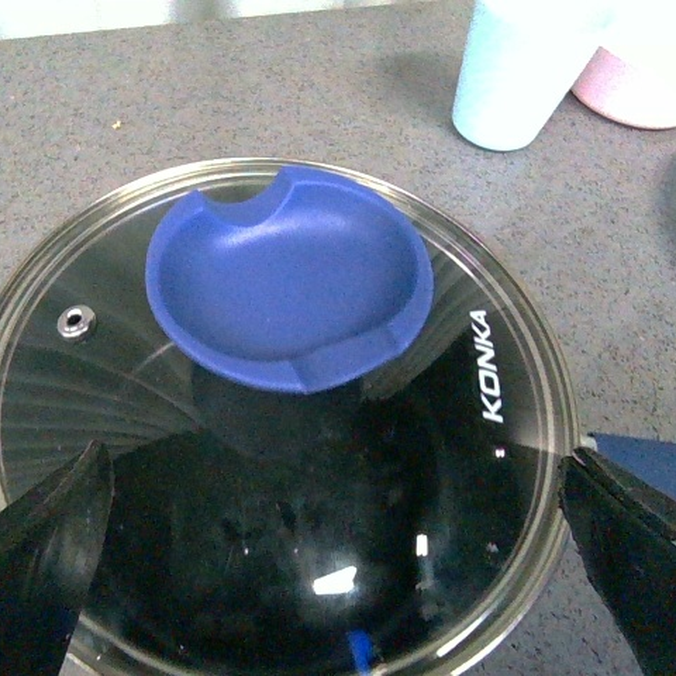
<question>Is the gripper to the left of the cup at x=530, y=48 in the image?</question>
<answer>Yes</answer>
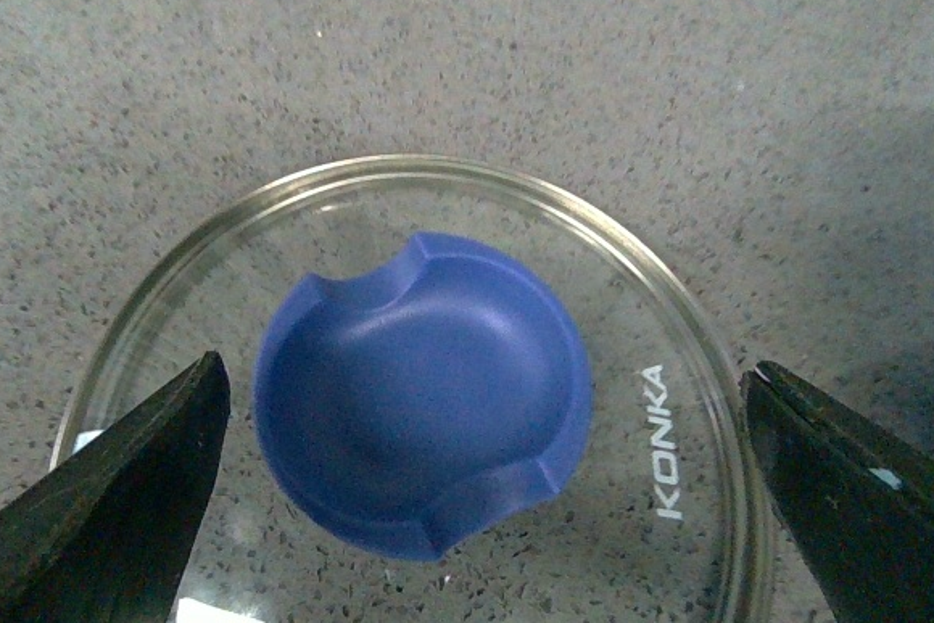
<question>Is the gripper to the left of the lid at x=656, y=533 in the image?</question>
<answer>Yes</answer>
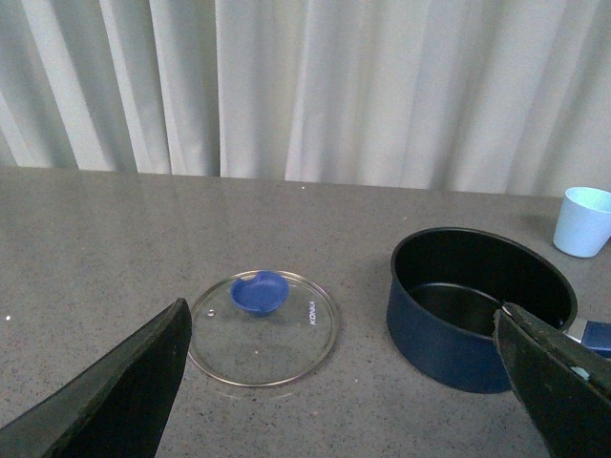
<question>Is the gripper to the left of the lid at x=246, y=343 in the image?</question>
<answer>No</answer>
